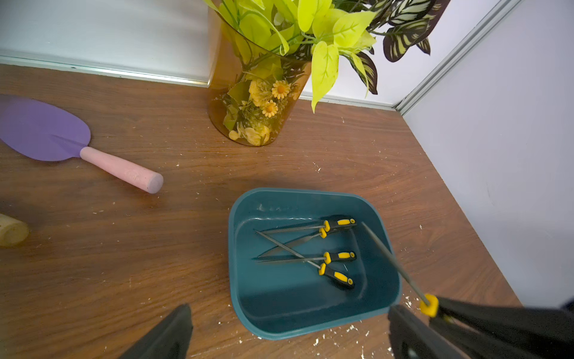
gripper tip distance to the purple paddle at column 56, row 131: 36.2 cm
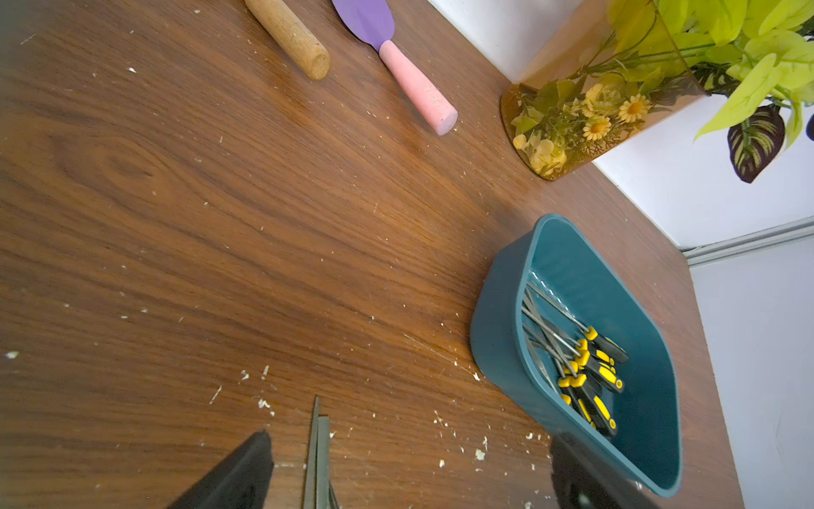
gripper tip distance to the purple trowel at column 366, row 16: 36.1 cm
